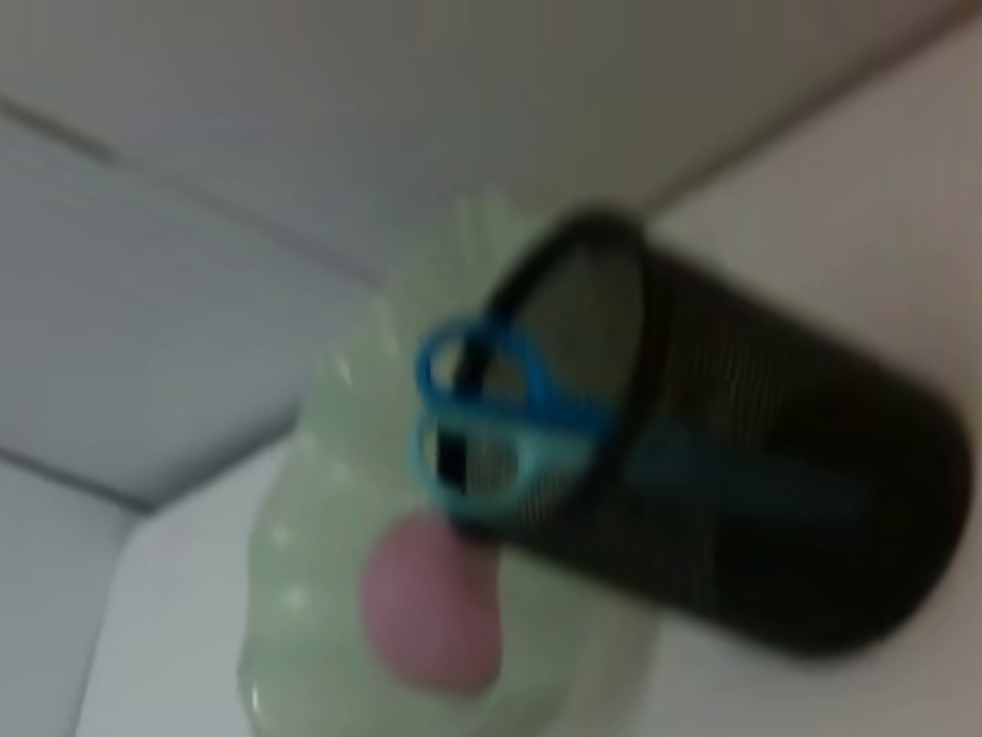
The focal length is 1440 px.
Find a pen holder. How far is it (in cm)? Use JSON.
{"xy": [776, 486], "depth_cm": 34.2}
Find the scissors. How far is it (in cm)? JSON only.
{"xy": [552, 429], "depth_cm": 36.6}
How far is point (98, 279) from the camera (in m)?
0.656
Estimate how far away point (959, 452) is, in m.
0.358
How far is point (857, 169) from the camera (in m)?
0.427
